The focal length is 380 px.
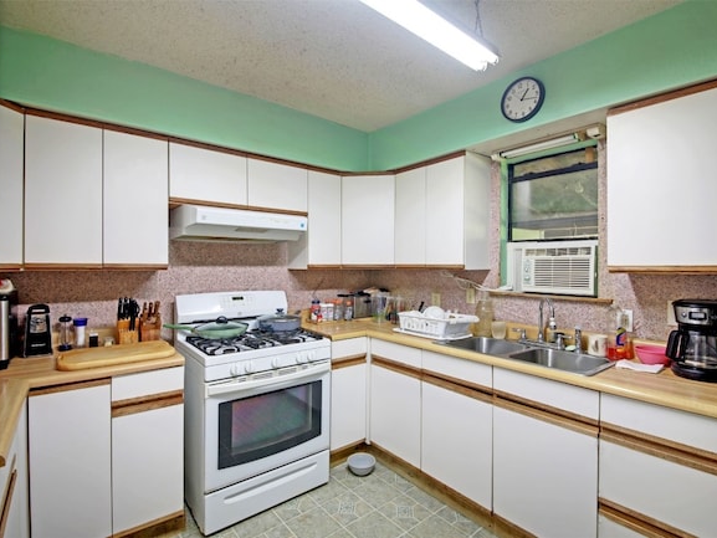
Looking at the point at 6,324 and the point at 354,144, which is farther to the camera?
the point at 354,144

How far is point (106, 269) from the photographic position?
2.07 metres

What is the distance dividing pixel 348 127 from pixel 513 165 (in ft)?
4.56

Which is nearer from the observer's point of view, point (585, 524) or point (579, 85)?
point (585, 524)

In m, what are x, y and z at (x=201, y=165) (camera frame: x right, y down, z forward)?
(-0.99, -0.65, 2.38)

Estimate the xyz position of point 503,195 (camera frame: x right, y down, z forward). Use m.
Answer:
(1.05, -0.53, 2.79)

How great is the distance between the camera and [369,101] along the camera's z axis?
2.77 meters

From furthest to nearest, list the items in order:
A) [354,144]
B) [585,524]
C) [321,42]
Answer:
[354,144], [321,42], [585,524]

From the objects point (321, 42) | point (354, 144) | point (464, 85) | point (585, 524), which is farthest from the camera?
point (354, 144)

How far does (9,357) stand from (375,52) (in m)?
2.46

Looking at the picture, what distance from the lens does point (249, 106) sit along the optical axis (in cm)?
266

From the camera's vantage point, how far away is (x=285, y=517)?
2.11 m

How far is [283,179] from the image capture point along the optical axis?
9.06ft

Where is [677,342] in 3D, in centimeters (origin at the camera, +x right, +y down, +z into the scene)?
(143, 33, 176)

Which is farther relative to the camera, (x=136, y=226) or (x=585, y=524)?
(x=136, y=226)

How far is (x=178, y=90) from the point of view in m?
2.35

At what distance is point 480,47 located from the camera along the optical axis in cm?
163

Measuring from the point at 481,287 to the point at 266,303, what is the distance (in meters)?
1.61

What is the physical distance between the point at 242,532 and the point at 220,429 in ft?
1.83

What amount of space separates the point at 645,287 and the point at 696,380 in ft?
1.89

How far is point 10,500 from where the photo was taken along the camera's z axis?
3.92 feet

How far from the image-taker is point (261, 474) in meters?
2.13

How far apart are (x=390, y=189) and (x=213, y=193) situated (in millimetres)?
1379
